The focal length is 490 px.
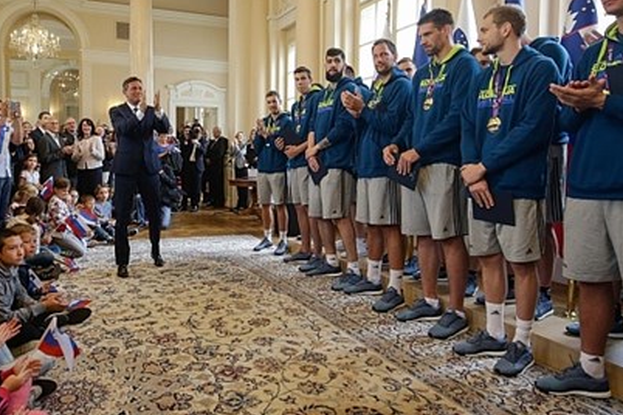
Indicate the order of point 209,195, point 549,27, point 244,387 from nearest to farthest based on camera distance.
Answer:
point 244,387
point 549,27
point 209,195

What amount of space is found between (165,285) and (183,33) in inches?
420

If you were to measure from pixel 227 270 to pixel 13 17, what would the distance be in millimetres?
10379

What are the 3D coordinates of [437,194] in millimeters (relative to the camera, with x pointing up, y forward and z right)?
(78, 2830, 681)

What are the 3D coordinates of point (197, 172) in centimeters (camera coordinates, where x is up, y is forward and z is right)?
(69, 943, -226)

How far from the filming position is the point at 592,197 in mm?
2009

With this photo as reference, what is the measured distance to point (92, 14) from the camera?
37.9ft

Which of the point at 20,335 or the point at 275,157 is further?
the point at 275,157

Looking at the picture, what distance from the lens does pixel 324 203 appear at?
3923mm

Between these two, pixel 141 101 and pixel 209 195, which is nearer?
pixel 141 101

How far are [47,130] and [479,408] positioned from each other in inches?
238

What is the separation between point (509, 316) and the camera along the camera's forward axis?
9.33ft

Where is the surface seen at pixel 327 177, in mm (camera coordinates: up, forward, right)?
(241, 3888, 109)

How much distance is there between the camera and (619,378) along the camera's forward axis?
219cm

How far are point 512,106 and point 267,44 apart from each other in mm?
8379

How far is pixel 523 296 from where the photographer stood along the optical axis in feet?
8.04

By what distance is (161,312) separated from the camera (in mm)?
3066

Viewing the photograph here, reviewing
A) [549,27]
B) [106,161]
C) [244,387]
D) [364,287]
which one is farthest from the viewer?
[106,161]

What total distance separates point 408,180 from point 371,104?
2.25 ft

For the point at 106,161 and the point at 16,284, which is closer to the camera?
the point at 16,284

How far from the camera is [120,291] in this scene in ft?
11.4

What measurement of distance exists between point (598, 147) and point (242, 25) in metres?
9.31

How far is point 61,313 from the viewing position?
2.44 m
